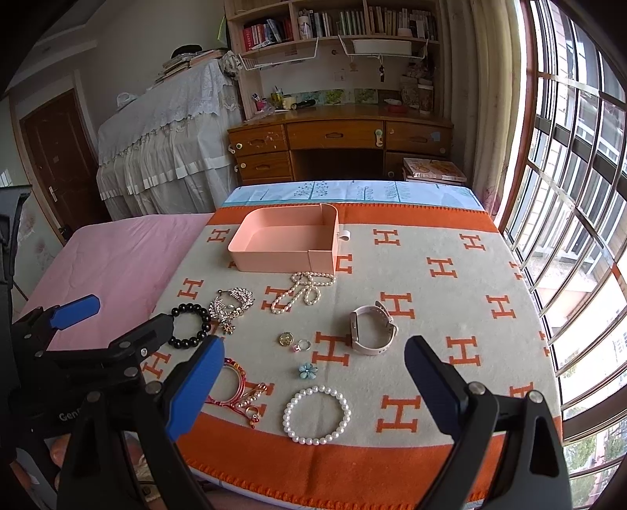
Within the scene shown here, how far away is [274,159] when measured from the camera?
3.928 feet

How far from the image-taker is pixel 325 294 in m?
0.344

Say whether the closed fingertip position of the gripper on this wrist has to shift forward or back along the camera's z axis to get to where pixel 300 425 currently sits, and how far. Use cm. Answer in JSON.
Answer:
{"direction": "forward", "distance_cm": 9.3}

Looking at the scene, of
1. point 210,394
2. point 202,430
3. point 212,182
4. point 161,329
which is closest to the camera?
point 161,329

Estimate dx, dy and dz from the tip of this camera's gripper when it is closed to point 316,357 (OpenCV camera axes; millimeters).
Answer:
(2, 70, 151)

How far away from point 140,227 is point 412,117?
4.448 ft

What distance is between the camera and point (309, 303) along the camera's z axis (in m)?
0.335

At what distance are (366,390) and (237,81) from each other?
5.413 feet

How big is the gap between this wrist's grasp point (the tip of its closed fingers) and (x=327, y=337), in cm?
17.5

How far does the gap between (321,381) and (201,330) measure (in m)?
0.188

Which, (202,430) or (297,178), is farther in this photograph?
(297,178)

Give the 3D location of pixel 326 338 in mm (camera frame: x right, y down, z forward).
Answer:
(15, 87, 296)

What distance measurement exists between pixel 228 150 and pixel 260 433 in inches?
57.74

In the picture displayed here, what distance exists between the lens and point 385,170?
3.633 ft

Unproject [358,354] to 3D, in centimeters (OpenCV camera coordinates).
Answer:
(5.4, 10.2, 27.5)

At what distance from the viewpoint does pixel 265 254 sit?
36.1 centimetres

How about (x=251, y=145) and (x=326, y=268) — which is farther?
(x=251, y=145)

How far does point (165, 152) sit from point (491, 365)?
67.51 inches

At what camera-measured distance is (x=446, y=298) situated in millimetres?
309

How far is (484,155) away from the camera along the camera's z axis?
59.9 cm

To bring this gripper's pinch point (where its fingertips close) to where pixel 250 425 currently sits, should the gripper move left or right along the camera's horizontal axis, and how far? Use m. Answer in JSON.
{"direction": "left", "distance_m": 0.075}

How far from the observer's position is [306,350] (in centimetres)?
28.8

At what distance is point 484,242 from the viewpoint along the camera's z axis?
375 mm

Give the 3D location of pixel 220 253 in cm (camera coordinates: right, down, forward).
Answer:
(-18.5, -3.4, 44.4)

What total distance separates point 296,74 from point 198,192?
1026 mm

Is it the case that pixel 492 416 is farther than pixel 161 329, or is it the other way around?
pixel 161 329

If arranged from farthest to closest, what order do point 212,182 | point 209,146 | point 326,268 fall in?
1. point 212,182
2. point 209,146
3. point 326,268
